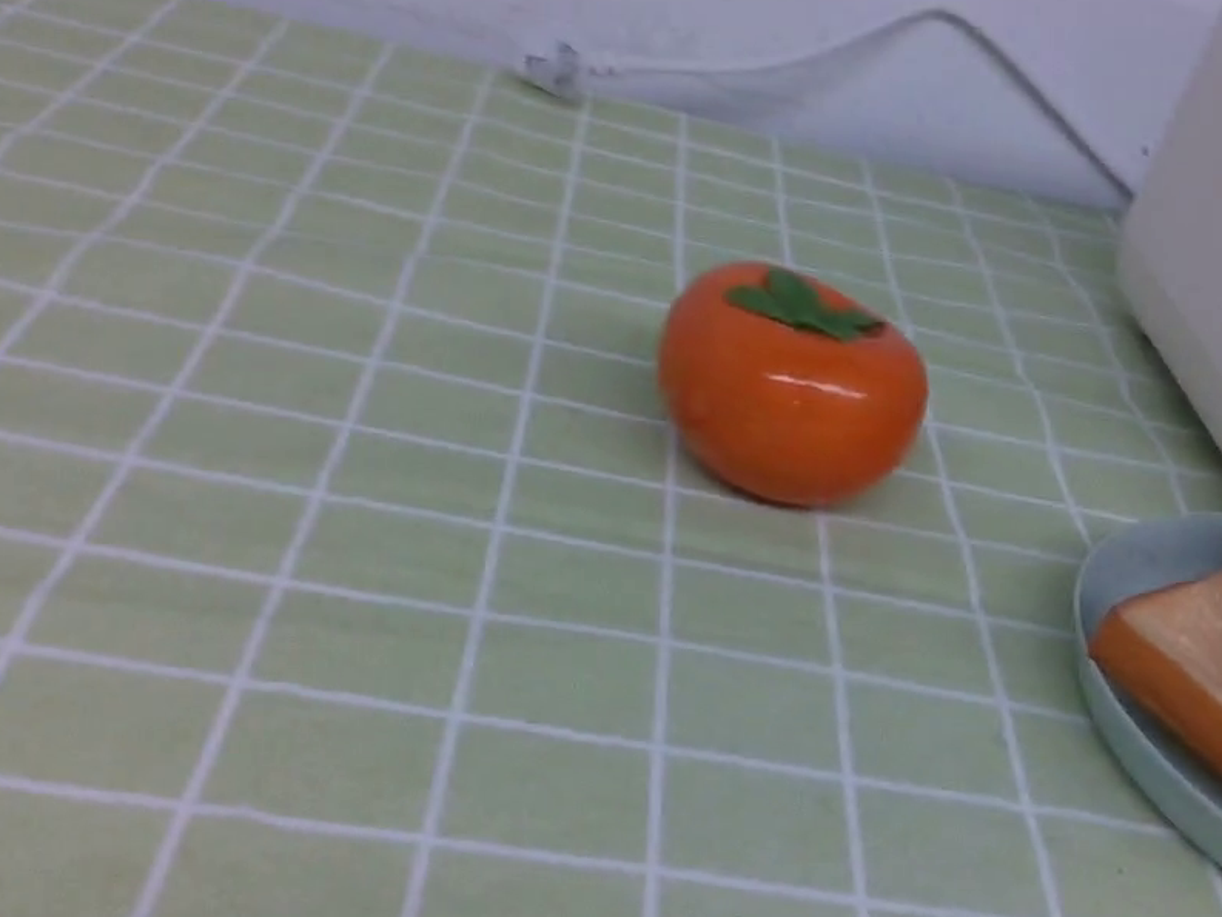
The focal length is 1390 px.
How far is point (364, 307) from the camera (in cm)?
46.1
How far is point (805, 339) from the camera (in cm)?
40.1
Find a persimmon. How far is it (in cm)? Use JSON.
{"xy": [789, 372], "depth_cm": 39.6}
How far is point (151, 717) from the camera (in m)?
0.294
